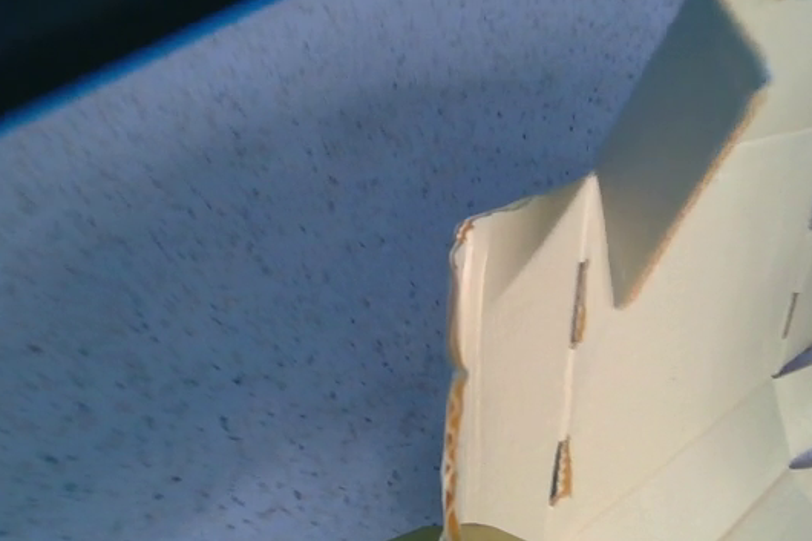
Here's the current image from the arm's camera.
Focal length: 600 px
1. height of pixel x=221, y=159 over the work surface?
0.0 cm
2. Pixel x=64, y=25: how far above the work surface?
1.7 cm
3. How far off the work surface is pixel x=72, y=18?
1.9 cm
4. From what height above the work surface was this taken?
23.6 cm
